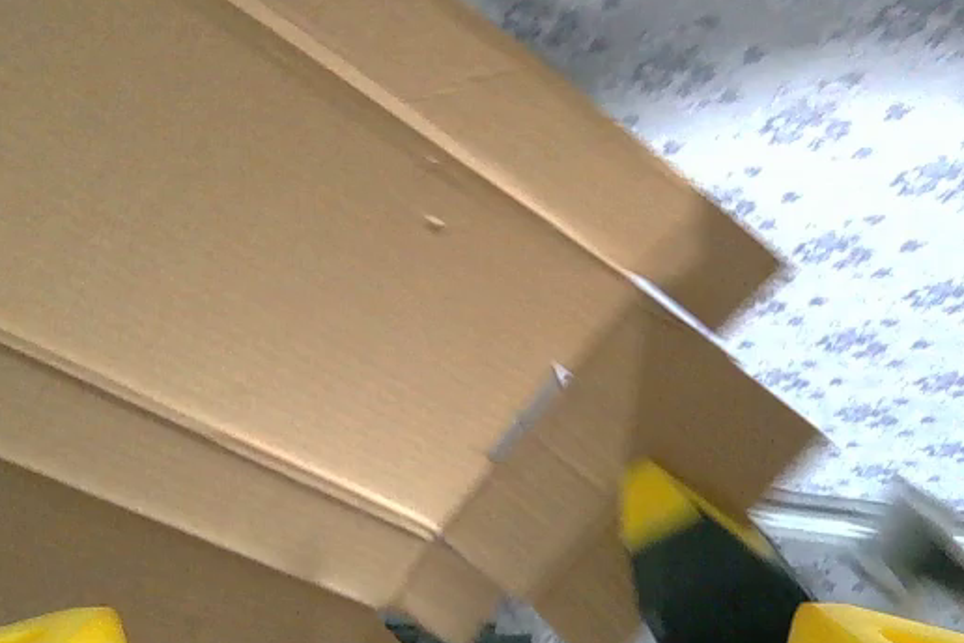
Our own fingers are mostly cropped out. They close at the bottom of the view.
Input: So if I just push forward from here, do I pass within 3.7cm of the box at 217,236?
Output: no
